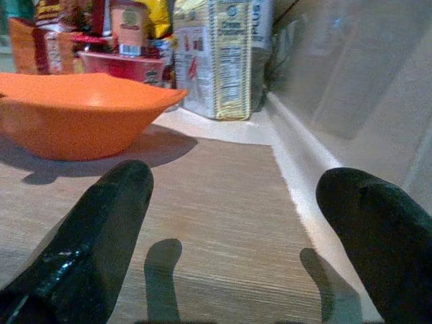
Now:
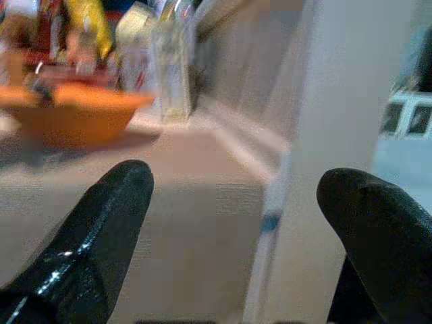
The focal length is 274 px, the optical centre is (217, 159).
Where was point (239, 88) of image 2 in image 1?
[318, 90]
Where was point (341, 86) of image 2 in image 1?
out of view
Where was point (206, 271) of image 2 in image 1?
out of view
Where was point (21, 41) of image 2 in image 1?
[77, 19]
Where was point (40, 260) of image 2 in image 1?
on the gripper
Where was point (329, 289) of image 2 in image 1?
out of view
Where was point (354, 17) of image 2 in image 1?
out of view
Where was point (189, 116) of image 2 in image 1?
[249, 117]
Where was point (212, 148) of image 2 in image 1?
[258, 184]
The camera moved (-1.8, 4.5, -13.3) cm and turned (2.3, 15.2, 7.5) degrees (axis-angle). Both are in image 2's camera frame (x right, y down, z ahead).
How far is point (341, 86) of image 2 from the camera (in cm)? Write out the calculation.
Match in image 1: out of view, so can't triangulate
Estimated depth: about 24.8 cm
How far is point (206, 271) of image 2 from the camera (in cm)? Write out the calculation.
Match in image 1: out of view, so can't triangulate
Estimated depth: about 28.9 cm
